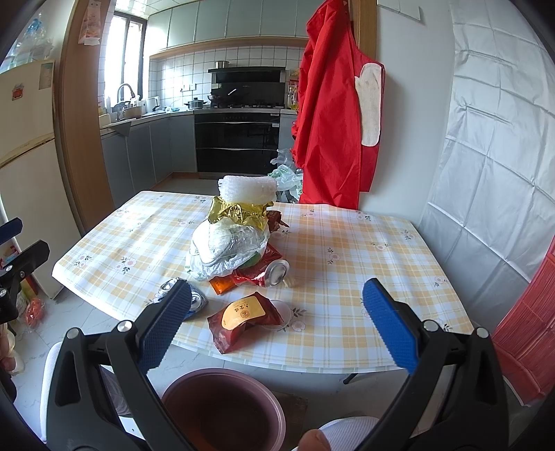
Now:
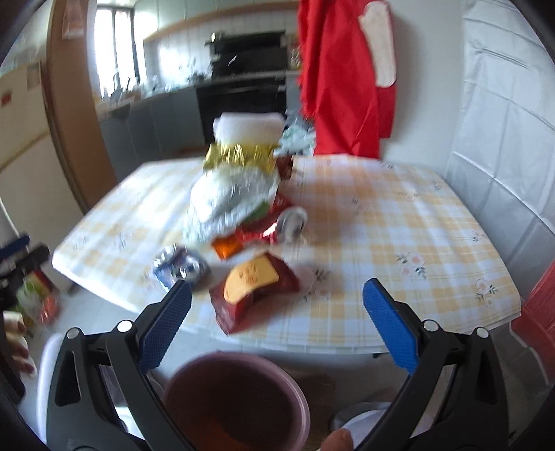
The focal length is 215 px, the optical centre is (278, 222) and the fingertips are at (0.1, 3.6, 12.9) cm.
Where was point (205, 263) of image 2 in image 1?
[204, 296]
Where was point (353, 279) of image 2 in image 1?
[323, 316]
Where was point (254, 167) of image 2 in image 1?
[250, 223]
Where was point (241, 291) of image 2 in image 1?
[236, 321]
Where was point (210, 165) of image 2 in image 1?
[213, 217]
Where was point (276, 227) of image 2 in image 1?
[264, 274]
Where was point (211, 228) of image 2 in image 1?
[212, 270]
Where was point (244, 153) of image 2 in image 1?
[243, 210]
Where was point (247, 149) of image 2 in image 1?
[245, 208]
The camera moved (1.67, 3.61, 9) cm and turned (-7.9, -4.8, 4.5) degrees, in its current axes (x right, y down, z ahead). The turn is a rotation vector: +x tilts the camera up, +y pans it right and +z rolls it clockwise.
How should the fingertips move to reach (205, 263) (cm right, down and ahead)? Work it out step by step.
In image 1: (204, 296)
Lens distortion: too large to triangulate
Estimated depth: about 35.0 cm
Right of the camera: about -12.6 cm
Down from the camera: about 7.2 cm
From the fingertips = (right, down, depth) - fingertips = (-12.6, 7.2, 35.0) - (0.1, 3.6, 12.9) = (-12.7, 3.6, 22.1) cm
Between the fingers? no
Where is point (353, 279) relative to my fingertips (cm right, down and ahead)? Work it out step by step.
In image 1: (323, 316)
Lens distortion: small
With the camera's turn undone = (323, 316) rotated by (7.9, 4.8, -4.5) degrees = (346, 280)
Parallax in x = 346 - 353 = -7 px, too small to triangulate
Estimated depth: about 32.2 cm
Right of the camera: about 12.2 cm
Down from the camera: about 9.2 cm
From the fingertips = (right, down, depth) - fingertips = (12.2, 9.2, 32.2) - (0.1, 3.6, 12.9) = (12.1, 5.6, 19.3) cm
Between the fingers? no
